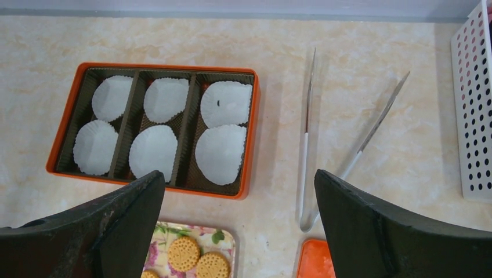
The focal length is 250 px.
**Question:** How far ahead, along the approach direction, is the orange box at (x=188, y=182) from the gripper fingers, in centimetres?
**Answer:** ~13.0 centimetres

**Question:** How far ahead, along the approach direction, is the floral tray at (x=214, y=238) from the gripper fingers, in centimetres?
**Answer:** ~5.2 centimetres

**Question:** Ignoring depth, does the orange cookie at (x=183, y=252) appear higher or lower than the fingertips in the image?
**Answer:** lower

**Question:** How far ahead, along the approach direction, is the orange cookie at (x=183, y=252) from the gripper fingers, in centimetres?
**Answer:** ~3.3 centimetres

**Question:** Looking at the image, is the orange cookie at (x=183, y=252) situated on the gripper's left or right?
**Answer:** left

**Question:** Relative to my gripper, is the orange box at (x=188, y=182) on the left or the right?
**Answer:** left

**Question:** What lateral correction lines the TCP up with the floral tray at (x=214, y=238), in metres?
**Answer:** left: 0.045 metres

